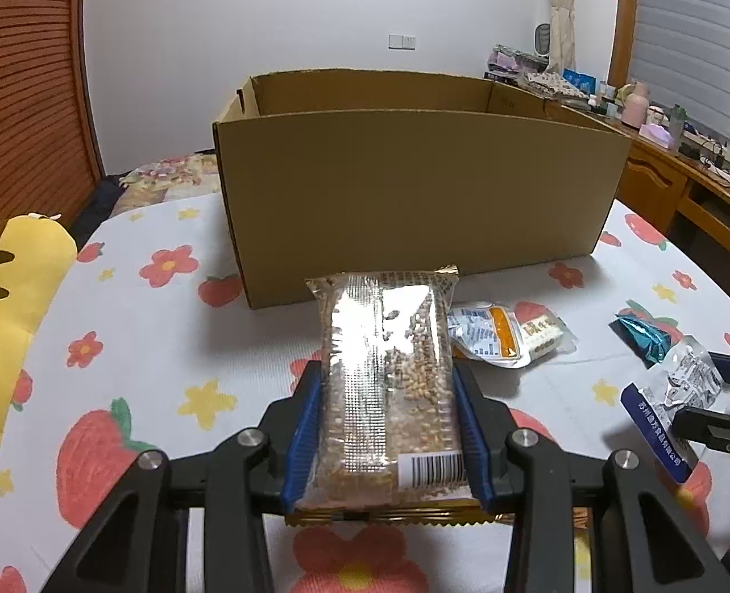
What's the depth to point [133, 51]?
122.6 cm
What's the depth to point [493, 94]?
36.4 cm
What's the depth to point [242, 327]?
20.9 cm
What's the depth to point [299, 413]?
9.3 cm
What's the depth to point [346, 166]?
17.0 cm
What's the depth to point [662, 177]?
92.2 cm
